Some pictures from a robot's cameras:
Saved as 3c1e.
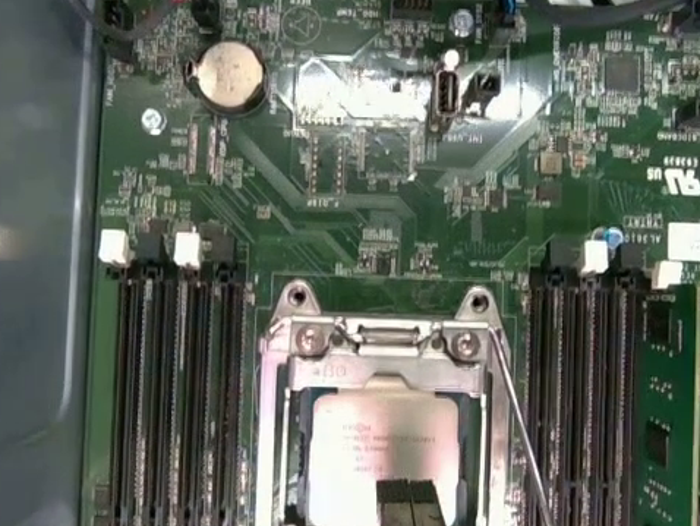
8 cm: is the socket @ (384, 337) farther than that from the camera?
yes

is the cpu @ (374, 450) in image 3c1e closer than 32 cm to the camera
yes

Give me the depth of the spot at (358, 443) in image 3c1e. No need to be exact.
17 cm

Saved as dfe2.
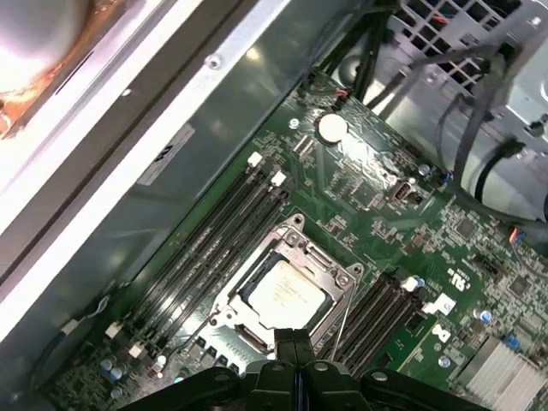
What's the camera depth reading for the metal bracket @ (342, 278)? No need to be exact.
24 cm

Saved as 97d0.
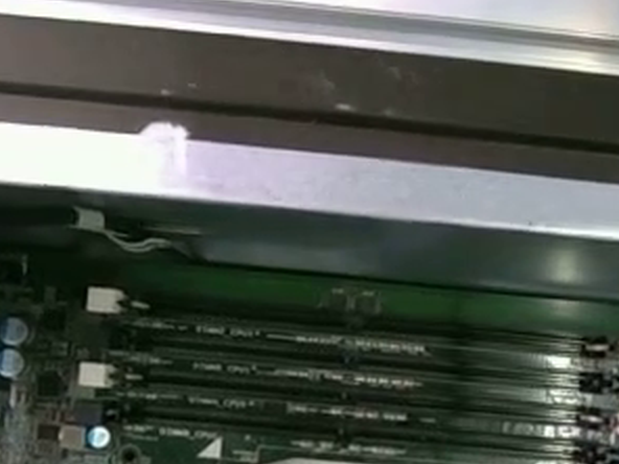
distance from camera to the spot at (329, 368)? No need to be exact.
24 cm

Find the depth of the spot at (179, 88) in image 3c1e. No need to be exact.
18 cm

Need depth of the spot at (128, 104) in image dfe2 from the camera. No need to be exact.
9 cm

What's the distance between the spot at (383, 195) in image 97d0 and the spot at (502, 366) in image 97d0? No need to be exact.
16 cm

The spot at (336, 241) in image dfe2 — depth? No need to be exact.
24 cm

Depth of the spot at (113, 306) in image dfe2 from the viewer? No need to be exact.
24 cm

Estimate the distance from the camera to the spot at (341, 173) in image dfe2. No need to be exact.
25 cm

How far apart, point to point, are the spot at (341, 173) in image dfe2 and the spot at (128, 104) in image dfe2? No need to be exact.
18 cm

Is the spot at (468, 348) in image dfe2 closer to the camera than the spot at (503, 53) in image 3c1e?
no

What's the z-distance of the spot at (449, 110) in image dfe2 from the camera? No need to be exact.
26 cm

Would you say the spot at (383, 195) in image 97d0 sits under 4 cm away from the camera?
no

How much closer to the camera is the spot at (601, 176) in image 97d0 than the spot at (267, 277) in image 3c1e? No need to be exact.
8 cm

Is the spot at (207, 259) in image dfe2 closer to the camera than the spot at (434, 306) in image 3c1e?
no

